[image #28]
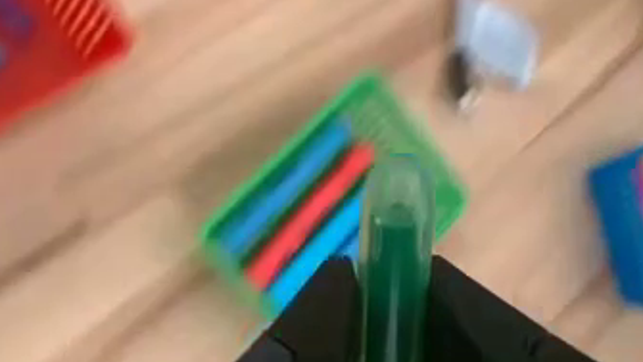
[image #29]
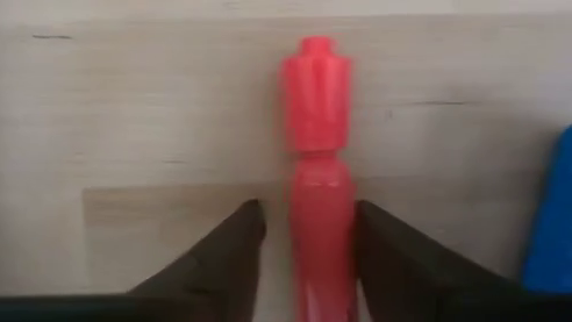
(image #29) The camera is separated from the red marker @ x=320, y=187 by 9.0 centimetres.
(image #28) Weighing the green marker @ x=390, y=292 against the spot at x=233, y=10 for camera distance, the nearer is the green marker @ x=390, y=292.
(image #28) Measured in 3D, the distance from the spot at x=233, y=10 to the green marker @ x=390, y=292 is 34.9 centimetres.
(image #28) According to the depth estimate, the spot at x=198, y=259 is 38.6 centimetres from the camera.
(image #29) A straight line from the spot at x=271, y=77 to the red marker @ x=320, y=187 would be 3.3 centimetres long.
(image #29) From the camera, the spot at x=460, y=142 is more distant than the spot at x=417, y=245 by 3.3 centimetres.
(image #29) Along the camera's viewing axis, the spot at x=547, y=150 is 11.1 centimetres out.
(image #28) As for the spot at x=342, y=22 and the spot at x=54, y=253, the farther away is the spot at x=342, y=22.
